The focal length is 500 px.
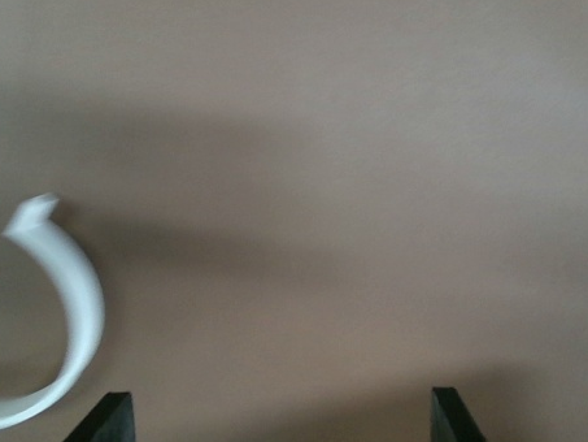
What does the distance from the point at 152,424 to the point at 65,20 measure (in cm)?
29.4

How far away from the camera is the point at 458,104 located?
13.60 inches

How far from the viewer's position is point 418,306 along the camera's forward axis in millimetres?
377

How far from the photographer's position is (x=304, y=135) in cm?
34.6

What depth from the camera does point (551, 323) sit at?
38.4cm

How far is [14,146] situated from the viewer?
0.341m

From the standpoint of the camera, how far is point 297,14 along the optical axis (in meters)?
0.329

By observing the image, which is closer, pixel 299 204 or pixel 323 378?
pixel 299 204

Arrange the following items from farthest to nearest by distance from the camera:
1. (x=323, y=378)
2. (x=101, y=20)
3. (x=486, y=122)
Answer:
(x=323, y=378)
(x=486, y=122)
(x=101, y=20)

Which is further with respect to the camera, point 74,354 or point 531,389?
point 531,389

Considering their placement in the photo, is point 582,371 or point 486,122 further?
point 582,371

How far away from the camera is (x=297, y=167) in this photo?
0.351m

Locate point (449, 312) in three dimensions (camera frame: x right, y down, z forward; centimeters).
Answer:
(11.9, 7.0, 37.9)

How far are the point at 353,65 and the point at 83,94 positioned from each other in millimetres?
180

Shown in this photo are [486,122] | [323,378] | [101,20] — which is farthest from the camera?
[323,378]

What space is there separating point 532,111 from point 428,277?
0.141 m

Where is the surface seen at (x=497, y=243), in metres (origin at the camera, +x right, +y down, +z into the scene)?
(0.152, 0.017, 0.369)

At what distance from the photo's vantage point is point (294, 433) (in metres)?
0.398

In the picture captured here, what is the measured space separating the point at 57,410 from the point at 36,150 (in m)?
0.193

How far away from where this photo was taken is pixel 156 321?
372 millimetres

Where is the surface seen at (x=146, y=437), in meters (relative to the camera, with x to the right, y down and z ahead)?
(-0.113, 0.166, 0.393)

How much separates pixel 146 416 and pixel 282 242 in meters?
0.171

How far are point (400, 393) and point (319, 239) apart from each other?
141 millimetres
